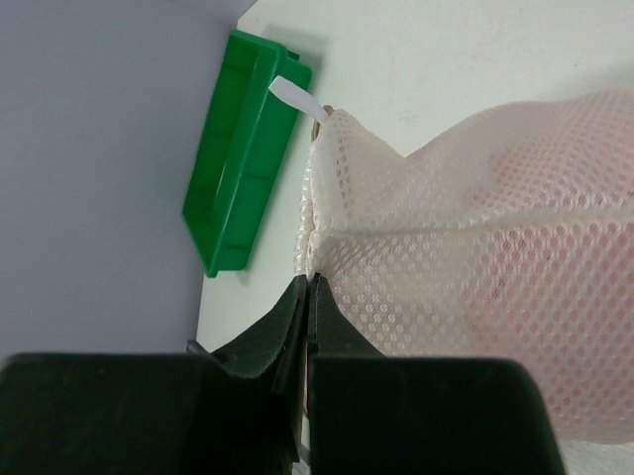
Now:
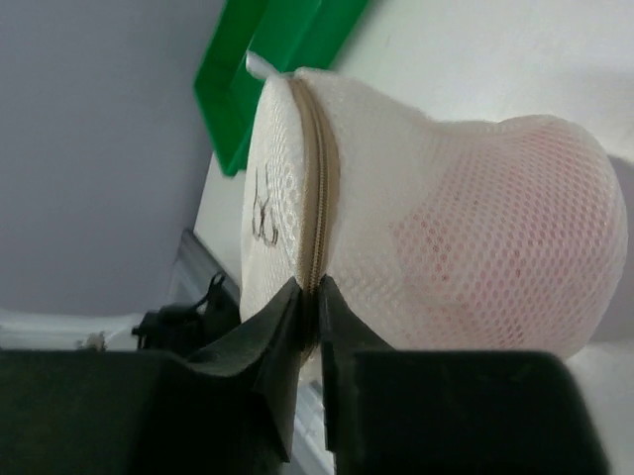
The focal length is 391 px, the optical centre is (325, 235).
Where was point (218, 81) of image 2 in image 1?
[202, 204]
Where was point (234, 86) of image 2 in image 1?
[215, 206]
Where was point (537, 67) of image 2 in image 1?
[406, 134]
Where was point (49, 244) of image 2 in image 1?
hidden
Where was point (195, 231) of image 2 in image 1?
[197, 340]
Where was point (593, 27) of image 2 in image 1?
[431, 99]
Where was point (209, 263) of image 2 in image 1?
hidden
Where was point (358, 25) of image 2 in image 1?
[293, 137]
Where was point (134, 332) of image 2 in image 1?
hidden
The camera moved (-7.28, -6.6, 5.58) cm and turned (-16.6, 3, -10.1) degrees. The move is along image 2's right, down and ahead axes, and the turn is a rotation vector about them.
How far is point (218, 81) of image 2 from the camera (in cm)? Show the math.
Same point in image 1: (202, 204)
Lens distortion: small
With the camera's turn undone = (202, 204) rotated by (16.6, -3, 10.1) degrees = (187, 57)
Disparity in x = 187 − 218 = -31 px
Pixels from centre = 187 − 325 = -138 px
Depth = (focal length × move right − pixels from centre × move ahead) ÷ disparity = (391 × (-7.28) − (-138) × 5.58) ÷ (-31) = (-2846.48 − (-770.04)) ÷ (-31) = -2076.44 ÷ (-31) = 67.0 cm
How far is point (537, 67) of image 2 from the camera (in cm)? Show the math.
Same point in image 1: (406, 134)
Lens distortion: small
With the camera's turn undone = (406, 134) rotated by (16.6, -3, 10.1) degrees = (422, 19)
Disparity in x = 422 − 537 = -115 px
Pixels from centre = 422 − 325 = 97 px
Depth = (focal length × move right − pixels from centre × move ahead) ÷ disparity = (391 × (-7.28) − 97 × 5.58) ÷ (-115) = (-2846.48 − 541.26) ÷ (-115) = -3387.74 ÷ (-115) = 29.5 cm
